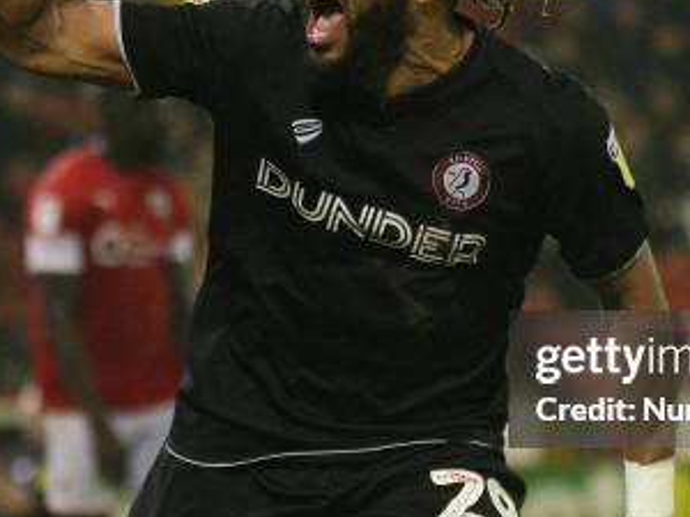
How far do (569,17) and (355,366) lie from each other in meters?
35.0

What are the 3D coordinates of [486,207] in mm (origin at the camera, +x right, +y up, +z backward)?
(275, 99, -10193)

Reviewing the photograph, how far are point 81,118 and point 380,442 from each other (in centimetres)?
3022

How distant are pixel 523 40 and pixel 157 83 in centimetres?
3362

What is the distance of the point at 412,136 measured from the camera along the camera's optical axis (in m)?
10.2

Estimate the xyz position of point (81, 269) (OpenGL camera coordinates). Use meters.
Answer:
(-0.93, -0.04, -18.57)

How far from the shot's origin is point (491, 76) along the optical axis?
33.8 ft

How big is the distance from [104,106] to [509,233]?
27.1 feet

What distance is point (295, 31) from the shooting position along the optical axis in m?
10.3

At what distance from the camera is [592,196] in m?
10.3

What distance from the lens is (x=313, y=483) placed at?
1022cm

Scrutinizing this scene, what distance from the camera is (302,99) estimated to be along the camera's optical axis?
10.2 metres

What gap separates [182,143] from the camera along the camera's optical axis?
39.0 metres

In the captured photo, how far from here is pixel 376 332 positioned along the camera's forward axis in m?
10.2

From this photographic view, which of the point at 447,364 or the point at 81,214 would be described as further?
the point at 81,214

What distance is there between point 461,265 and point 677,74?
112 feet

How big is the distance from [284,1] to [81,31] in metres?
0.75

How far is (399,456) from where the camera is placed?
1023cm

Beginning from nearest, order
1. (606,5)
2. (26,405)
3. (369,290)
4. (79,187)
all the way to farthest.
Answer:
(369,290) → (79,187) → (26,405) → (606,5)

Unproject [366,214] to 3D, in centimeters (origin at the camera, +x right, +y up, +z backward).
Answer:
(4, 8, -1009)

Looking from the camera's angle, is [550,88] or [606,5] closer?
[550,88]

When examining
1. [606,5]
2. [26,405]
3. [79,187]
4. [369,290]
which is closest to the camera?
[369,290]

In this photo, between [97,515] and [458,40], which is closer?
[458,40]
